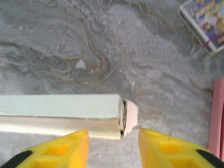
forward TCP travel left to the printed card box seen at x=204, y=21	14.6cm
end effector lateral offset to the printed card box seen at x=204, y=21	13.3cm right
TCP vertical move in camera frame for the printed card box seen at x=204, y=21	up
